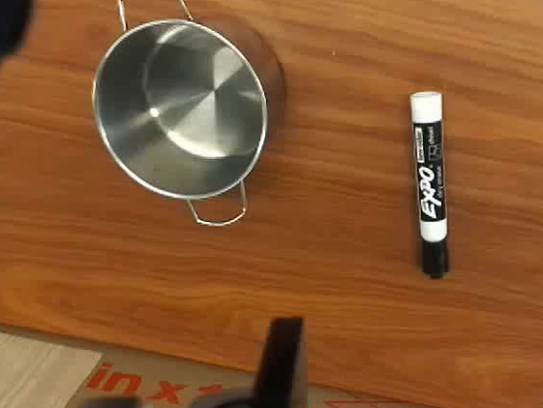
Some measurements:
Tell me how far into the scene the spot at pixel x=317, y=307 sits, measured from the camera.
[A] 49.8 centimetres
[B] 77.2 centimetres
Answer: [A] 49.8 centimetres
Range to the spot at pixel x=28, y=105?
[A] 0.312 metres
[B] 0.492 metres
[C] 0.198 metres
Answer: [B] 0.492 metres
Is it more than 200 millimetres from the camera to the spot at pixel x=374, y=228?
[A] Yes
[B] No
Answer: [A] Yes
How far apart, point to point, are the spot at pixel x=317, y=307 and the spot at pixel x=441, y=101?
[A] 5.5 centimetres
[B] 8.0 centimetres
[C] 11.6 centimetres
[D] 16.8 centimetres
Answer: [D] 16.8 centimetres
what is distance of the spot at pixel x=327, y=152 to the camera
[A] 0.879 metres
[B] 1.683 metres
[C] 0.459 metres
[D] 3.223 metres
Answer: [C] 0.459 metres
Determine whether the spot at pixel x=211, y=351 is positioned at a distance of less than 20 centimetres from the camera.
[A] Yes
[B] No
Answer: [B] No
